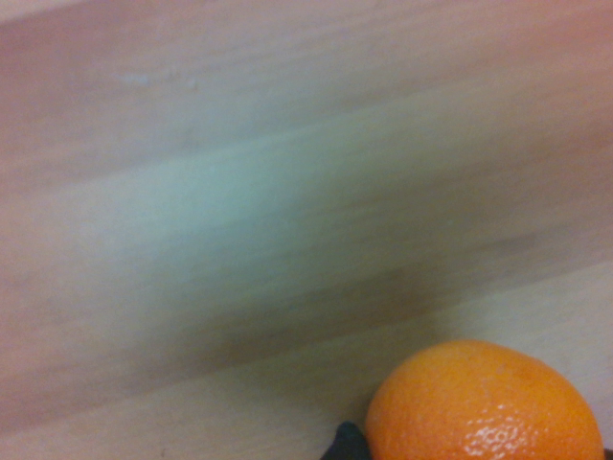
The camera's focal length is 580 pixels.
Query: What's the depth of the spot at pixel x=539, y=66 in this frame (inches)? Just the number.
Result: 6.0
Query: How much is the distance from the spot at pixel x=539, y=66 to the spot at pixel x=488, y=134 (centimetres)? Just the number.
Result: 2.2
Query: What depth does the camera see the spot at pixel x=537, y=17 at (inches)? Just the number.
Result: 6.0
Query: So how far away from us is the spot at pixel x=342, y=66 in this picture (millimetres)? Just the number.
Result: 151
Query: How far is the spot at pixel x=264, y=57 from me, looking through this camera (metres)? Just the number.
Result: 0.150
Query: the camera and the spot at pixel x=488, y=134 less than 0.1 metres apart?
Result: No
